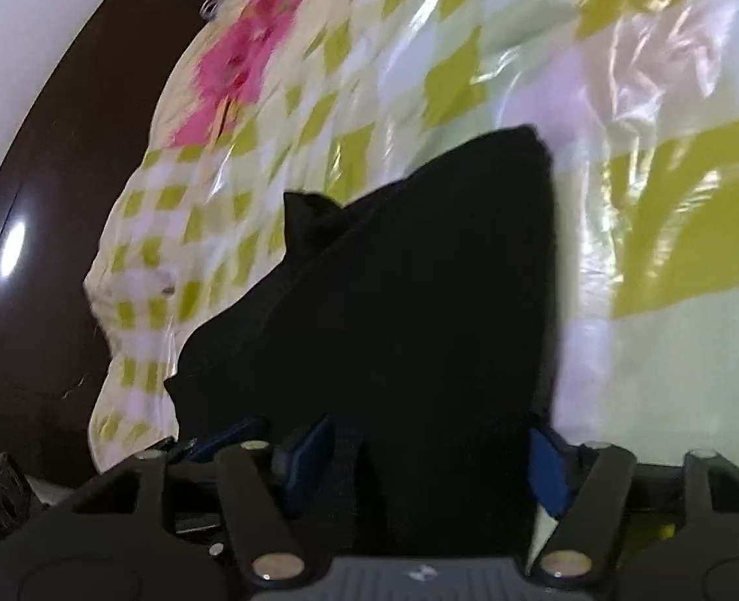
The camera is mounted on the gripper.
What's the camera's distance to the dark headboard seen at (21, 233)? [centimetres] The camera is 95.3 centimetres from the dark headboard seen at (21, 233).
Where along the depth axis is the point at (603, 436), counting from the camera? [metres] 0.112 metres from the camera.
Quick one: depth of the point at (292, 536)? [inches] The camera is 2.5 inches from the point at (292, 536).
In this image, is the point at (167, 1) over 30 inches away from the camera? Yes
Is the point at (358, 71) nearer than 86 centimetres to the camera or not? Yes
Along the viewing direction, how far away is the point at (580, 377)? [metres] That's 0.125 metres.
